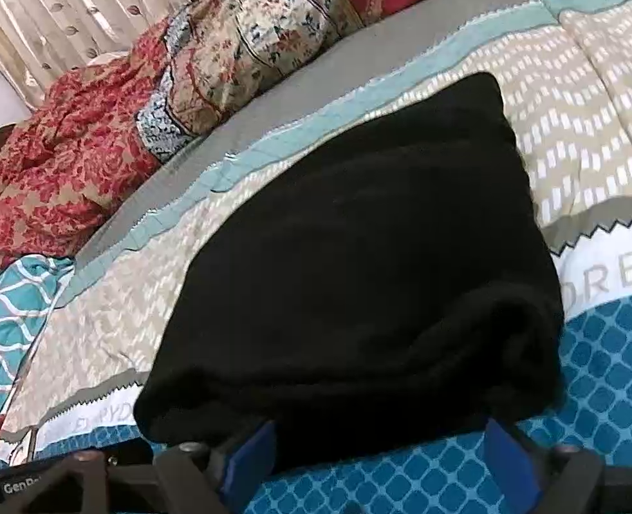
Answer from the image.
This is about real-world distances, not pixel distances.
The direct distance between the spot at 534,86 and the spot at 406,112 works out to 0.119 meters.
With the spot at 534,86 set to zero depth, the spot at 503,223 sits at -0.106 meters.
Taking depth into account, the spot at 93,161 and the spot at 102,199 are 0.091 meters apart.
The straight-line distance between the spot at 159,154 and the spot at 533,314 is 0.783 meters.
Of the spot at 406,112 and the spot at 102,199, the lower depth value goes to the spot at 406,112.
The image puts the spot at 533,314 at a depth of 0.153 meters.
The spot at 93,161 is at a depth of 0.887 meters.
